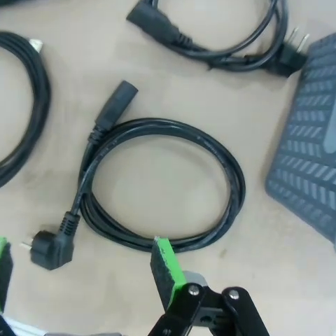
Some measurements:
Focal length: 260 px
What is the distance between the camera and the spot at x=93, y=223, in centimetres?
20.8 cm

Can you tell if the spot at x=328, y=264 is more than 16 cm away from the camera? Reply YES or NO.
YES

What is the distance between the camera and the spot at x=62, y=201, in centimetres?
21.5 cm

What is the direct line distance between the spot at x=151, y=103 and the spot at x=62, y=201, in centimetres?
11.6 cm

